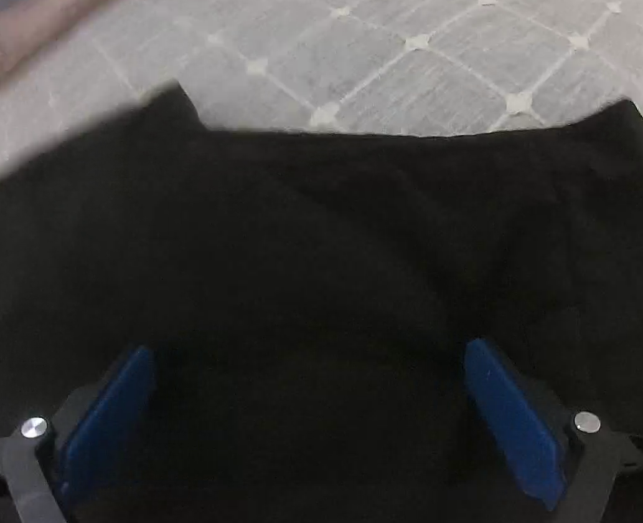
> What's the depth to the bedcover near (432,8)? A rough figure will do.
~24 cm
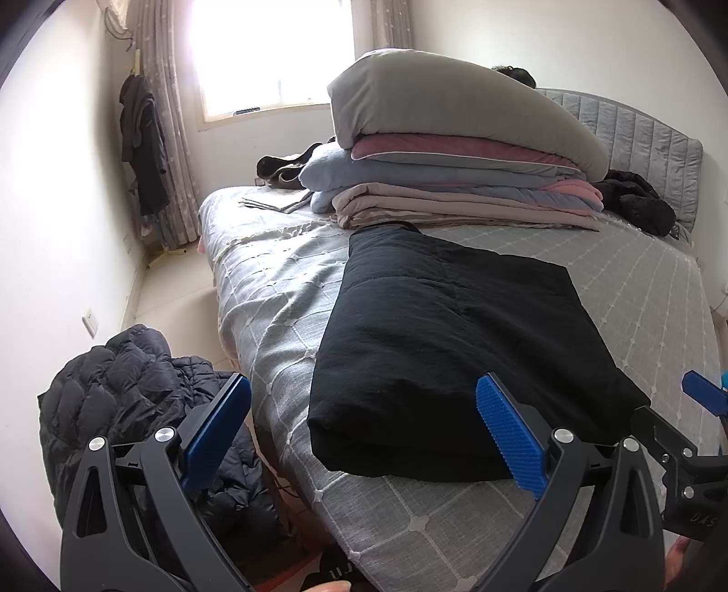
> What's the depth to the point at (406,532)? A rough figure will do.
~16 cm
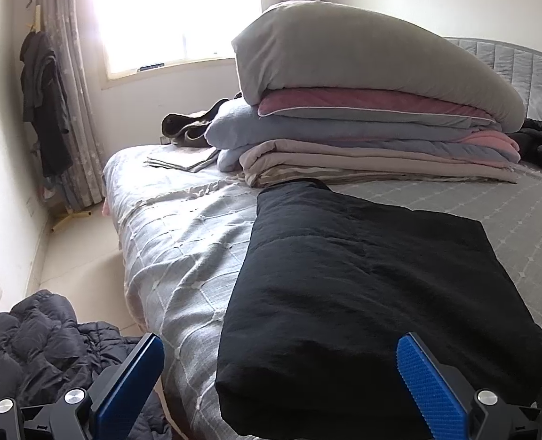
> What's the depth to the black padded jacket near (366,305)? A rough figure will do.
~19 cm
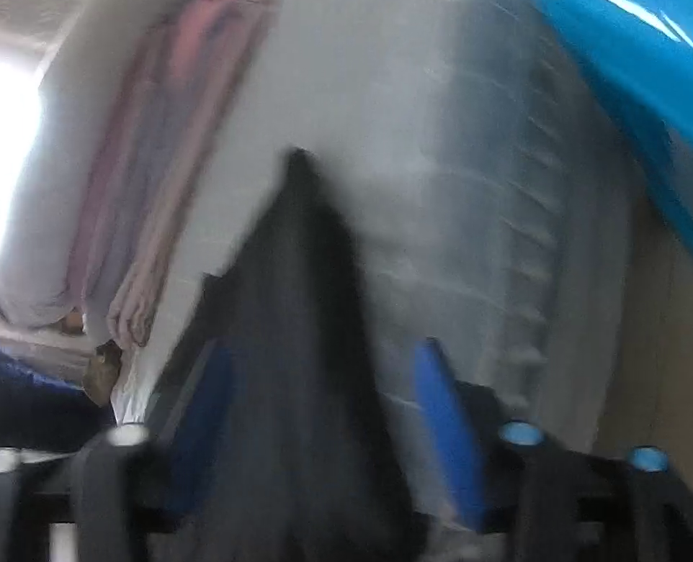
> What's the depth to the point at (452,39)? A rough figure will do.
~30 cm
